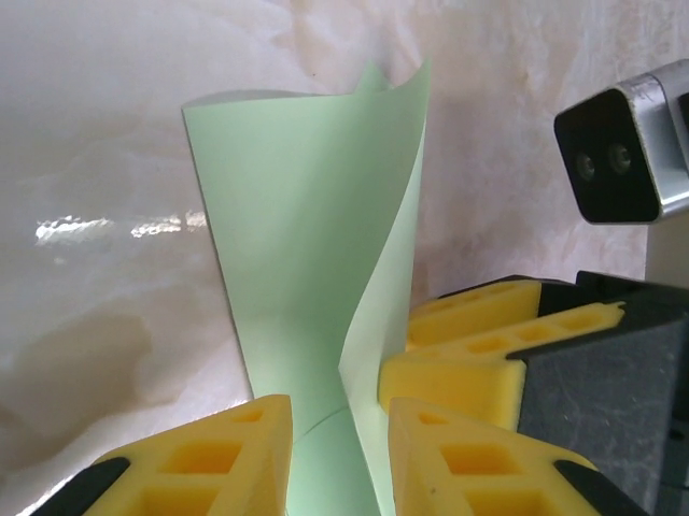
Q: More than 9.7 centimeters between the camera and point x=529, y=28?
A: Yep
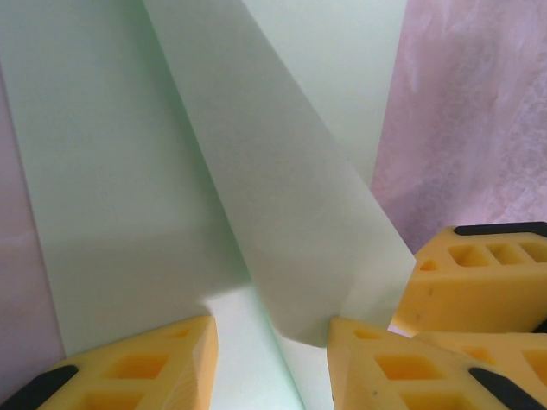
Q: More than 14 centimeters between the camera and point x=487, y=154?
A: Yep
